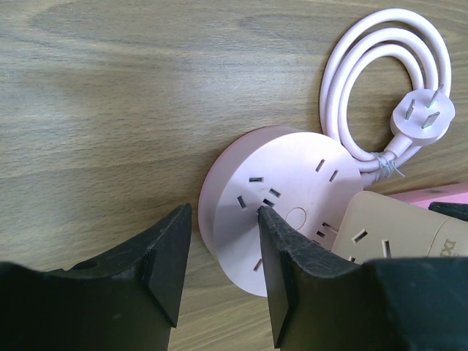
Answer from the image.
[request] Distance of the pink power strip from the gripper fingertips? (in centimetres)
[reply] 19.4 cm
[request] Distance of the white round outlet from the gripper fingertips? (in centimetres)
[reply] 4.5 cm
